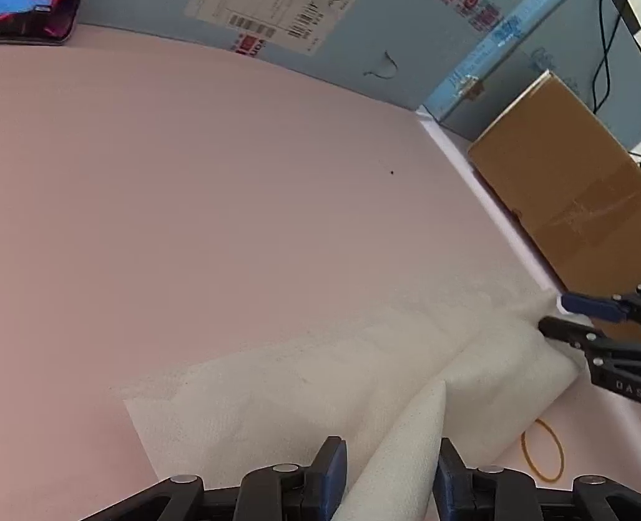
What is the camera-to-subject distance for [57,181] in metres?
0.18

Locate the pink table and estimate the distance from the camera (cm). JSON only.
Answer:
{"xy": [140, 205], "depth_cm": 19.6}

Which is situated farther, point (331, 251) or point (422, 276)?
point (422, 276)

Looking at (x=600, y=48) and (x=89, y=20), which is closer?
(x=89, y=20)

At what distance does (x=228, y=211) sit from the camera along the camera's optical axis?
0.743 feet

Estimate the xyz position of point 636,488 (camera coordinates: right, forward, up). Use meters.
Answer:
(0.255, 0.280, -0.179)

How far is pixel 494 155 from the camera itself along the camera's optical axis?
1.587ft

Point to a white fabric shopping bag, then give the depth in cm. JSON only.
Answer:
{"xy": [276, 380], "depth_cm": 16.6}

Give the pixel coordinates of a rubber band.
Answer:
(544, 478)

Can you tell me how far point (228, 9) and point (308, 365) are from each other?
283 millimetres

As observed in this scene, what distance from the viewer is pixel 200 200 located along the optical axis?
0.725 ft

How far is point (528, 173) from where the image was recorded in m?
0.46

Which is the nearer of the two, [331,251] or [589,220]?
[331,251]

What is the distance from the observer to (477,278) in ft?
1.08

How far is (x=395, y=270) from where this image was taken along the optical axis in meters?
0.28

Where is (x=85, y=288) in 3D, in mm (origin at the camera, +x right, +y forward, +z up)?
(-86, 155, -7)

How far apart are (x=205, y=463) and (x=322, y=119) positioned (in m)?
0.29

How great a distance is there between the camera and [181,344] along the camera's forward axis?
6.45 inches

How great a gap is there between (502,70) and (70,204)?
19.66 inches

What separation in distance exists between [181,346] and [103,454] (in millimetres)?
52
